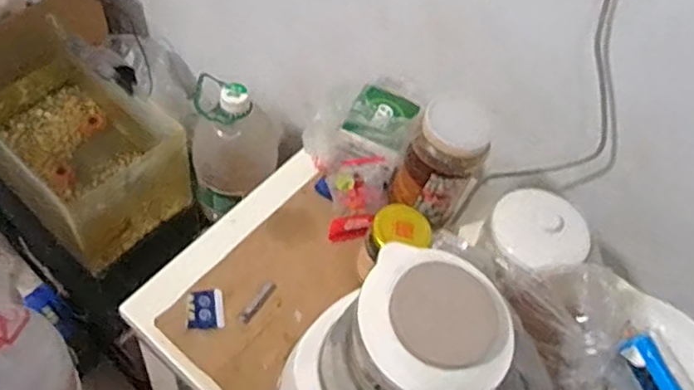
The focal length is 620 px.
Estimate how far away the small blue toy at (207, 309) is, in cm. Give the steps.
Edges: (205, 289), (205, 331)
Physical size: about 4.4 cm
Apparent size = 331 - 289 = 42 px
Distance = focal length * physical size / apparent size = 620 * 4.4 / 42 = 65.0 cm
